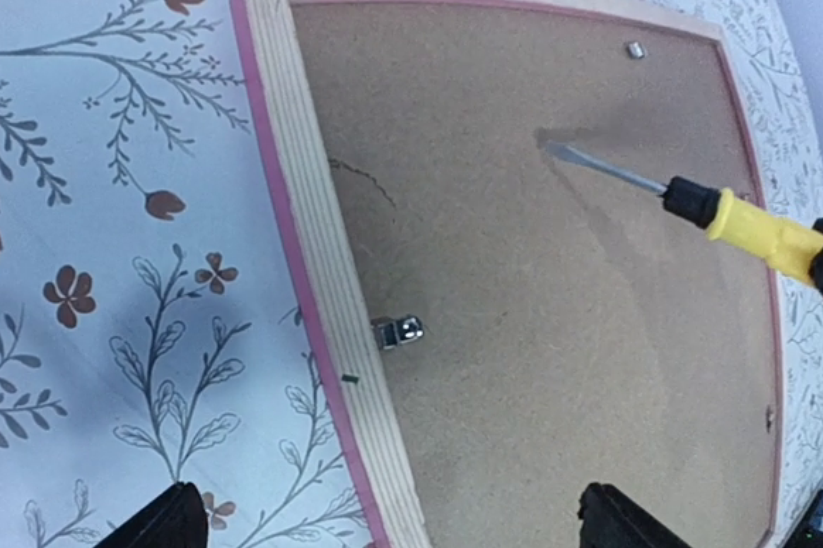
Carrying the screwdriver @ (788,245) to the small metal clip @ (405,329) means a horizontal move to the left in the frame.
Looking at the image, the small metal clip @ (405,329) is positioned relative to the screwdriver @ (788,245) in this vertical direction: down.
